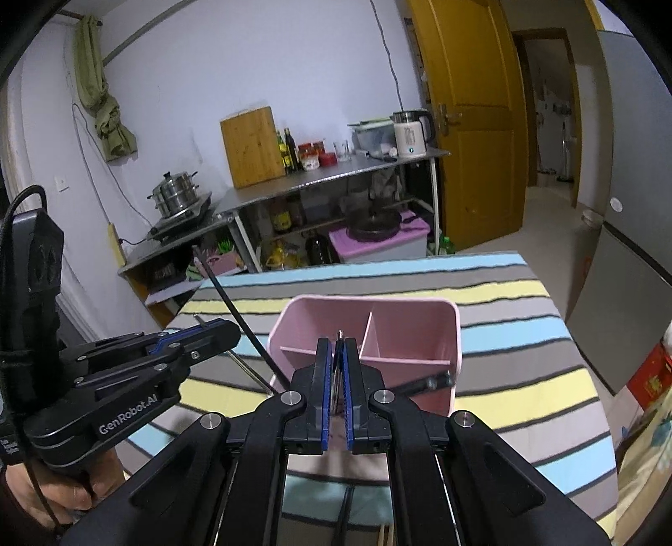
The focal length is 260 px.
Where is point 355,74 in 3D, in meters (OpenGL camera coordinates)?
(0.129, 1.254, -1.185)

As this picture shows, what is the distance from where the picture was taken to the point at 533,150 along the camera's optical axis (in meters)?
2.095

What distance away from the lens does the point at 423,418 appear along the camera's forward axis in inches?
2.66

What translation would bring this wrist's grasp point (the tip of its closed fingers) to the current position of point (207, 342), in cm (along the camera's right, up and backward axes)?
(-7.5, 0.1, -0.6)

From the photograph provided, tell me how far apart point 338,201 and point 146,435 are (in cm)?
147.4

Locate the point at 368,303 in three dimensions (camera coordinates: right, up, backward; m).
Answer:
(0.029, -0.018, -0.218)

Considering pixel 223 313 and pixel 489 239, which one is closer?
pixel 223 313

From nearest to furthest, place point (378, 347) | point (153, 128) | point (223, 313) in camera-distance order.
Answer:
point (378, 347) < point (223, 313) < point (153, 128)

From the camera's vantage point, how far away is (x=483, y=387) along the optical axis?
0.809 feet

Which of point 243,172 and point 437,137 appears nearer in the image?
point 437,137

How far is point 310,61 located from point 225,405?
1664 millimetres

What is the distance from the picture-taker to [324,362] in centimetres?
9.9

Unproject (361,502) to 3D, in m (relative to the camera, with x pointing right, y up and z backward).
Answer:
(0.027, -0.215, -0.182)

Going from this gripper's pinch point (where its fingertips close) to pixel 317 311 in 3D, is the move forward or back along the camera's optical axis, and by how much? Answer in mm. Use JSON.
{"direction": "forward", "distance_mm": 110}

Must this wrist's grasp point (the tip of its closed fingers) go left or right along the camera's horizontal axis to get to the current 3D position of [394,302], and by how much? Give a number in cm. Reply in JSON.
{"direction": "right", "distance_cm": 4.9}

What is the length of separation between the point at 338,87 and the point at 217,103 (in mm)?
721

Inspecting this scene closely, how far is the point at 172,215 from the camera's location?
1101 millimetres

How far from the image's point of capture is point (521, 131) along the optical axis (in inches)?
47.62

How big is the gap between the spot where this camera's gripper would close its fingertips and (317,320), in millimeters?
117

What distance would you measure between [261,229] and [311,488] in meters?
1.398

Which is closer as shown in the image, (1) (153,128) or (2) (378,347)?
(2) (378,347)

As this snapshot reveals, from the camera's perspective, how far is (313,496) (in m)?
0.195

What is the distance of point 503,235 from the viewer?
5.473 feet

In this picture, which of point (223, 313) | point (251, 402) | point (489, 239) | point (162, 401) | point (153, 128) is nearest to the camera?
point (162, 401)

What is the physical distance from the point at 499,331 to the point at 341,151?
1.342 m

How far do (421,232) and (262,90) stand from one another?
1.229 meters

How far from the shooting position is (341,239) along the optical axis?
1.431m
